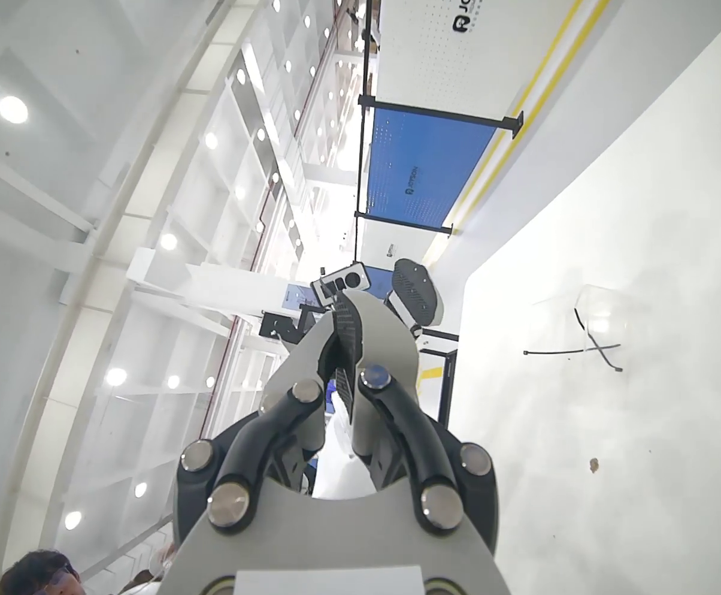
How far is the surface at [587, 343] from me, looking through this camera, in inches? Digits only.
12.7
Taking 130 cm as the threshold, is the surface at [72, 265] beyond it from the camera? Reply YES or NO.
YES
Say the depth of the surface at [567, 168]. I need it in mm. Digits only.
1380
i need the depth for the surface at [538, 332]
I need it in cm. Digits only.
41.9
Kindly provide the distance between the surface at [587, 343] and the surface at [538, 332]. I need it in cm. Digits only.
9.6
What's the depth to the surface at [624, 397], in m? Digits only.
0.263
